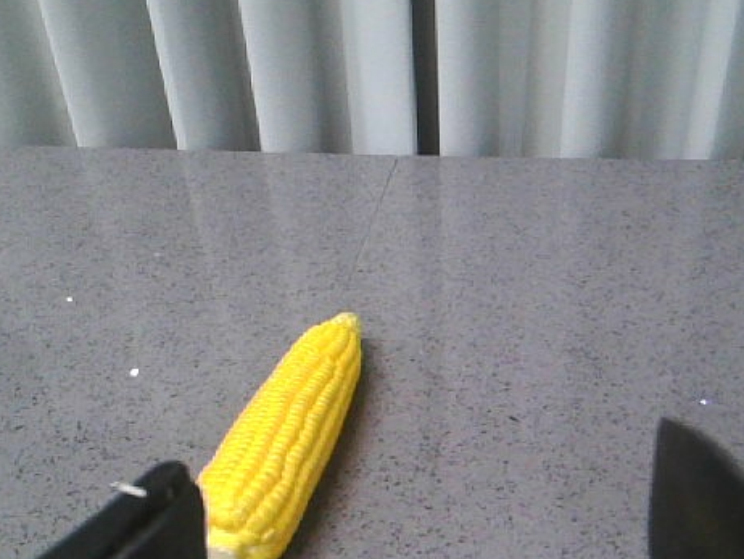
the corn at x=258, y=482 L/R of the gripper ... Left.
approach-axis distance from the gripper tips to the corn at x=258, y=482 ... 8 inches.
